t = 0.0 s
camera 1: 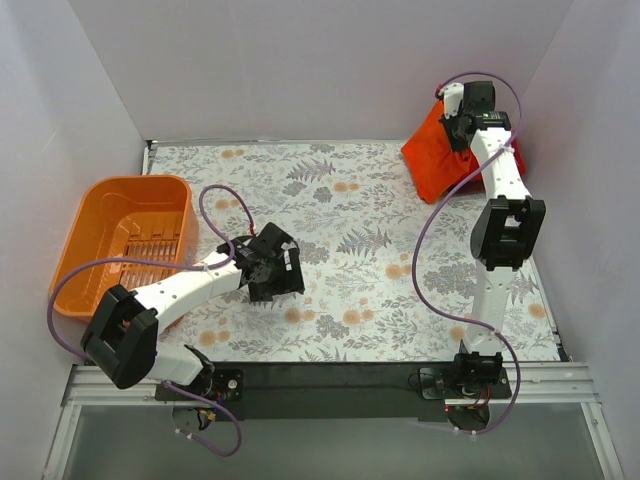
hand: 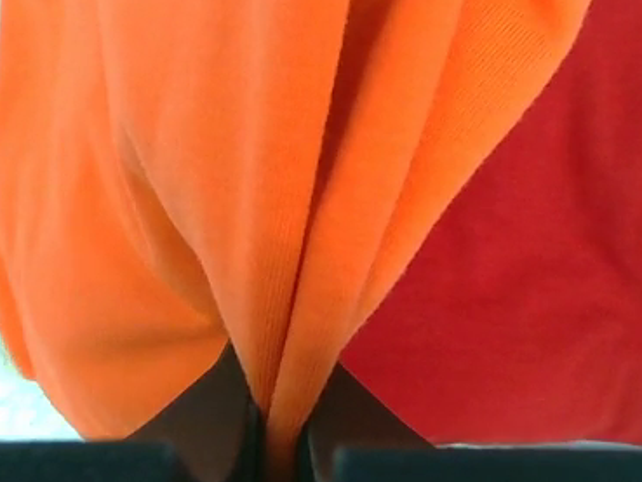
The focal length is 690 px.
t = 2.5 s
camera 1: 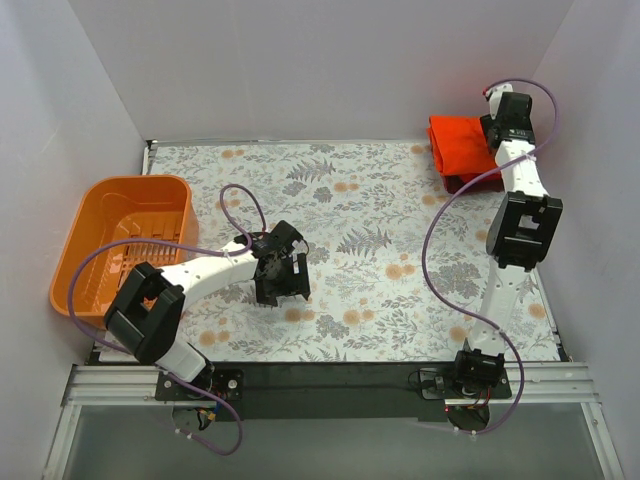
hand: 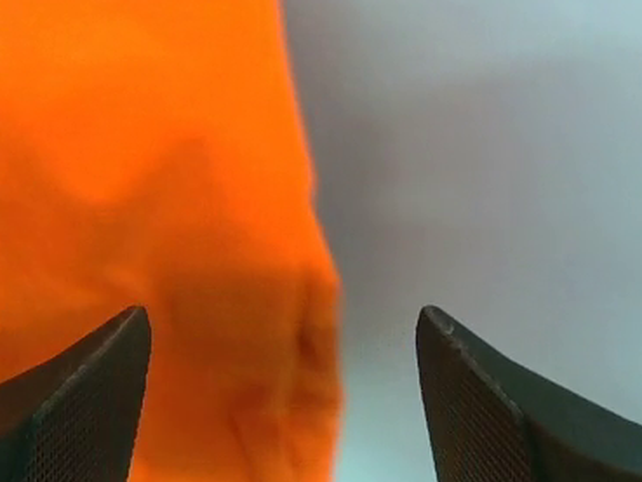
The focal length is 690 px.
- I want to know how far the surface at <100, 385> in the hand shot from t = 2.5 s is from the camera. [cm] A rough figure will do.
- The camera sees the surface at <100, 385> in the hand shot from t = 2.5 s at a depth of 11 centimetres.
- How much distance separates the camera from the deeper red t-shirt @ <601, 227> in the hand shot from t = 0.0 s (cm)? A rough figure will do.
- Measured from the camera, the deeper red t-shirt @ <601, 227> in the hand shot from t = 0.0 s is 26 centimetres away.
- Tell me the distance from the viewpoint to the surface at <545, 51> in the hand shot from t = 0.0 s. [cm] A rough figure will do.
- Along the camera's viewing axis, the surface at <545, 51> in the hand shot from t = 0.0 s is 11 centimetres out.
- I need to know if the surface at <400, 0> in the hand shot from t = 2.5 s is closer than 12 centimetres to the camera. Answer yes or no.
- No
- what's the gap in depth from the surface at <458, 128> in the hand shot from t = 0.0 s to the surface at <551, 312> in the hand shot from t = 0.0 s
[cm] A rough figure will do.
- The surface at <551, 312> in the hand shot from t = 0.0 s sits deeper in the scene than the surface at <458, 128> in the hand shot from t = 0.0 s, by 16 centimetres.
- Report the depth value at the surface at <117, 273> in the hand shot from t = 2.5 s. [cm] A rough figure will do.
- The surface at <117, 273> in the hand shot from t = 2.5 s appears at a camera distance of 18 centimetres.
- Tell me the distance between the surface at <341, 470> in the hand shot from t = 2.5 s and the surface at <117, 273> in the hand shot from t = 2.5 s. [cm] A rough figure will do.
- The surface at <341, 470> in the hand shot from t = 2.5 s and the surface at <117, 273> in the hand shot from t = 2.5 s are 14 centimetres apart.
